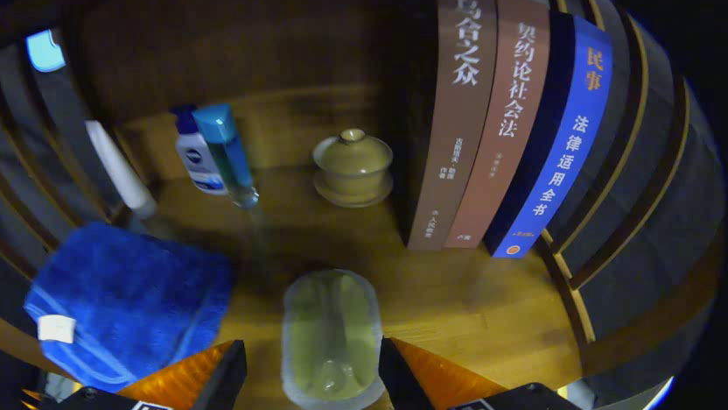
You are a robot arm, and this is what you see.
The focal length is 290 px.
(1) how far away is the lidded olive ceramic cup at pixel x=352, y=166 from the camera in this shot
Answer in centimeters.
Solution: 28.2 centimeters
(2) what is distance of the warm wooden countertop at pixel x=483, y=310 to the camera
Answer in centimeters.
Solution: 22.5 centimeters
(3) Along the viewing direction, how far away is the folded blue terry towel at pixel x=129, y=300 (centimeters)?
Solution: 15.0 centimeters
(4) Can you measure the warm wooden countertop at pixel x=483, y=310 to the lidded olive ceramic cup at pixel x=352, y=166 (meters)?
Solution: 0.198 meters
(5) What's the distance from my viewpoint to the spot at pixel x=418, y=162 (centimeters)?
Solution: 22.5 centimeters
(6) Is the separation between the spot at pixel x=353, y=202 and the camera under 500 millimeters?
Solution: yep
